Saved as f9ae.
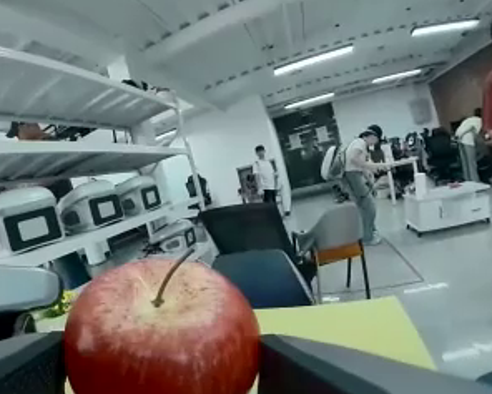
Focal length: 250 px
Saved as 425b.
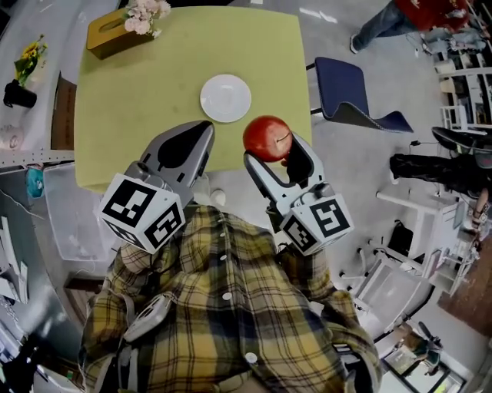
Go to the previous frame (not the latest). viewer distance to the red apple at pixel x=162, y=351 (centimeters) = 6.1
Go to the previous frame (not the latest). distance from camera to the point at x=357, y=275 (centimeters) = 235.3
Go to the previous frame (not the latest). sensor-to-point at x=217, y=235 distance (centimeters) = 145.4
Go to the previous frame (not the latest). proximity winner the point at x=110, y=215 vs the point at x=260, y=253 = point at x=260, y=253
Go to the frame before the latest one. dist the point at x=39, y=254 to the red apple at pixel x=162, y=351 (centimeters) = 93.7
